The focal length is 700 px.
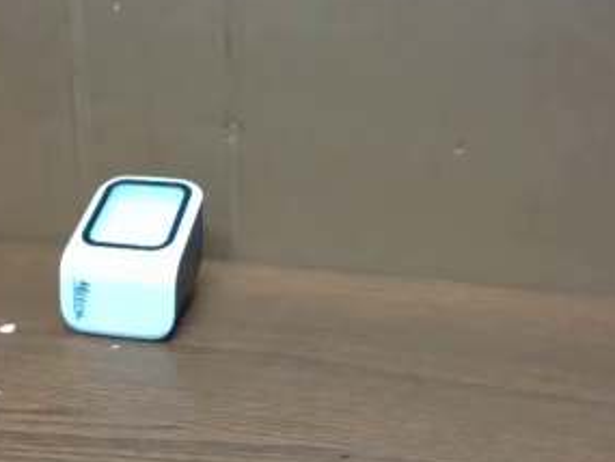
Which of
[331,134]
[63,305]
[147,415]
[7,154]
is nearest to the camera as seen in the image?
[147,415]

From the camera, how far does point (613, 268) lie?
610mm

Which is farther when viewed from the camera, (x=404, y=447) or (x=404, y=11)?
(x=404, y=11)

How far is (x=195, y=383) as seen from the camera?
459mm

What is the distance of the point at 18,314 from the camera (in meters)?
0.54

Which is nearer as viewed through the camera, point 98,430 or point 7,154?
point 98,430

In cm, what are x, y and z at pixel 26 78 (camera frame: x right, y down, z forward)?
(-25.8, -13.9, 63.1)

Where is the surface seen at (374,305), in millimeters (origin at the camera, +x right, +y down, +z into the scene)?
(53, 62, 582)

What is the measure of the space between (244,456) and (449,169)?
317 millimetres

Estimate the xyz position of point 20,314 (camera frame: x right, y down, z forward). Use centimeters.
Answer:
(-22.9, 6.6, 53.5)

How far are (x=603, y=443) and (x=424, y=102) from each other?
0.29 meters

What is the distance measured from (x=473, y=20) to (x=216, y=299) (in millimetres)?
296

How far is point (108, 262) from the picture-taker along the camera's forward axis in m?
0.50

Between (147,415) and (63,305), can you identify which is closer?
(147,415)

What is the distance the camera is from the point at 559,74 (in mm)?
568

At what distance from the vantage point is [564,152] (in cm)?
58.6

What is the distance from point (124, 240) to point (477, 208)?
0.971ft

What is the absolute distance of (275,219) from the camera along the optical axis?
2.096 ft

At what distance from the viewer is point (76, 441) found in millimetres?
392

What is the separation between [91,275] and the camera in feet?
1.62

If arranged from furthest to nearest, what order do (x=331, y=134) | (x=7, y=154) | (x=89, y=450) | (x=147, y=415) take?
(x=7, y=154) → (x=331, y=134) → (x=147, y=415) → (x=89, y=450)

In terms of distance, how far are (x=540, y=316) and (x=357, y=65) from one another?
0.25 meters

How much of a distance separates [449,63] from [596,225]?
0.591 feet
